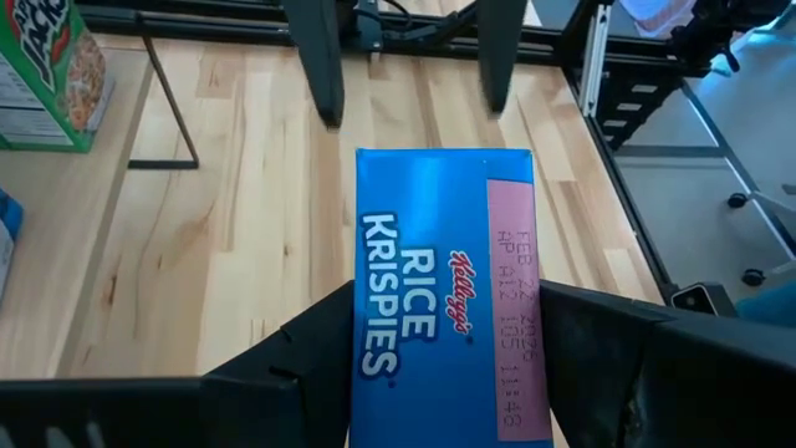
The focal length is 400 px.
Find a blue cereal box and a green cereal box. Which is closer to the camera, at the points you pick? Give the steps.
Blue cereal box: pixel (449, 386), depth ≈ 8.5 cm
Green cereal box: pixel (56, 82), depth ≈ 23.4 cm
Comparison: 8.5 < 23.4
Closer: blue cereal box
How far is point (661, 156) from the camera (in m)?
1.933
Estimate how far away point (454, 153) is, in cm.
9.7
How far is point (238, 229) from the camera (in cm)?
42.2
